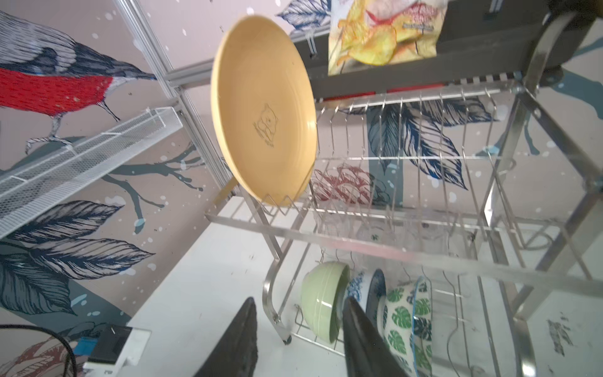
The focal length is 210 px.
(1) Is the leaf-print bowl near (x=407, y=313) nearer the camera than the small pale green bowl near (x=321, y=300), or is it the reverse?
a) the leaf-print bowl
b) the small pale green bowl
Solution: a)
(2) Say the depth of the blue-white flower bowl near (x=371, y=294).
a) 291 mm
b) 917 mm
c) 1627 mm
d) 516 mm
Solution: a)
(3) What's the distance from my viewpoint to the surface at (x=125, y=316)?
a) 575 mm
b) 311 mm
c) 1064 mm
Solution: a)
(4) Find the depth of the surface at (x=77, y=39).
a) 305 mm
b) 468 mm
c) 199 mm
Solution: b)
(5) Tell me the distance from the viewpoint to the surface at (x=308, y=41).
a) 978 mm
b) 628 mm
c) 404 mm
d) 259 mm
Solution: c)
(6) At what distance from the camera does the surface at (x=184, y=275) appear?
a) 1568 mm
b) 963 mm
c) 592 mm
Solution: c)
